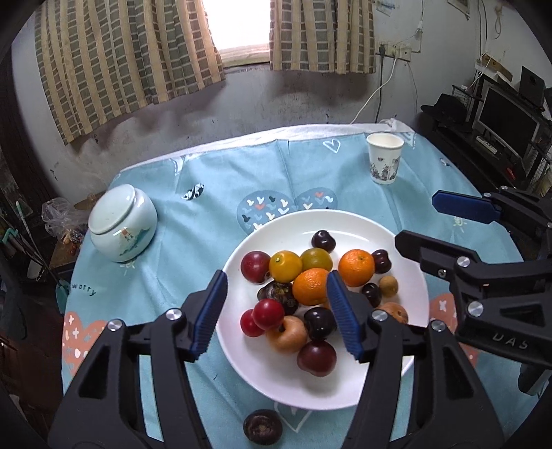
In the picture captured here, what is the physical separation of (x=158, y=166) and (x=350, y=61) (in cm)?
78.8

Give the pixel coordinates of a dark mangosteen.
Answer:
[261, 427]

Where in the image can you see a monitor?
(507, 117)

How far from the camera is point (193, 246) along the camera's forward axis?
30.7cm

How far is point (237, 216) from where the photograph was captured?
0.339m

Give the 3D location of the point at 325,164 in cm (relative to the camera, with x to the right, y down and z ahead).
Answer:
(10.1, -10.9, 41.1)

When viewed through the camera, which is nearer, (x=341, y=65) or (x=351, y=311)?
(x=351, y=311)

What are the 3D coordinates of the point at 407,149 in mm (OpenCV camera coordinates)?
(327, -171, 433)

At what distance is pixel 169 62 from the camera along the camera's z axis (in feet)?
1.785

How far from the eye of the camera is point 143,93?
0.605 metres

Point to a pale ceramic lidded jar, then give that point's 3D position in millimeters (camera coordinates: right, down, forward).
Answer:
(122, 225), at (-231, 9, 261)

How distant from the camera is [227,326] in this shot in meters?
0.209

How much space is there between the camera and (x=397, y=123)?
505 mm

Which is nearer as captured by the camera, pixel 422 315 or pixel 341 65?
pixel 422 315

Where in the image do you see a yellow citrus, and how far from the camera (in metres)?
[285,266], 0.218 metres

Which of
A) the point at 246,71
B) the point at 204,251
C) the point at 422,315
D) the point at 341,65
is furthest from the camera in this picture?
the point at 246,71

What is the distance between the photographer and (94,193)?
3.055ft

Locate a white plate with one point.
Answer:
(345, 390)

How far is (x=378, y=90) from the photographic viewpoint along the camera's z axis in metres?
0.846

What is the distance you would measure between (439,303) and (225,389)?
29.3cm

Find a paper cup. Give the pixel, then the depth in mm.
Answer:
[384, 158], 329 mm

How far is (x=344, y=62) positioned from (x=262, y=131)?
1.691 ft

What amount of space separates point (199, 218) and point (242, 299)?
167 millimetres
